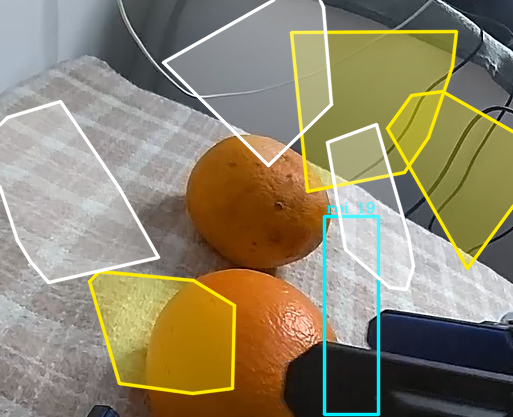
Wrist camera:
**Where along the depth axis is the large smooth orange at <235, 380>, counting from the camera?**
0.099 m

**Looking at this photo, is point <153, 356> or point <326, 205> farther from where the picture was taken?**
Point <326, 205>

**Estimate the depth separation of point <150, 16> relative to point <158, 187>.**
0.212 m

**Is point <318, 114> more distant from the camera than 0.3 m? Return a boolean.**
True

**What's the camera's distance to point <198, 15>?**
0.445 m

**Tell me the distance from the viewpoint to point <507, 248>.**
0.509 m

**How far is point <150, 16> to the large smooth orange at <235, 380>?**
0.460 m

